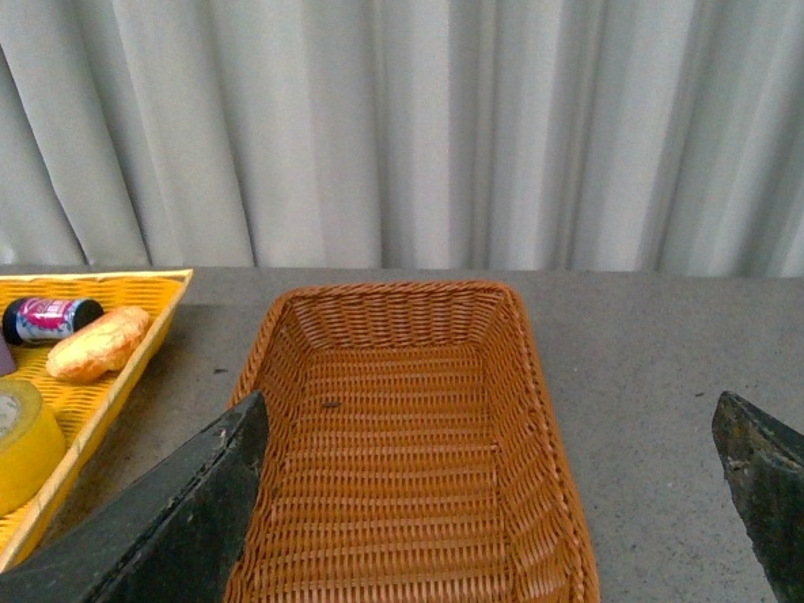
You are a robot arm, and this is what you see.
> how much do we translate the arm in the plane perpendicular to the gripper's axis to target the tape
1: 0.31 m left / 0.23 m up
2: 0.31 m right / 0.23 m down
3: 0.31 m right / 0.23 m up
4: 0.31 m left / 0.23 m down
4: 0.31 m left / 0.23 m down
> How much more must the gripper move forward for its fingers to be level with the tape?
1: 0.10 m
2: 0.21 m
2: 0.21 m
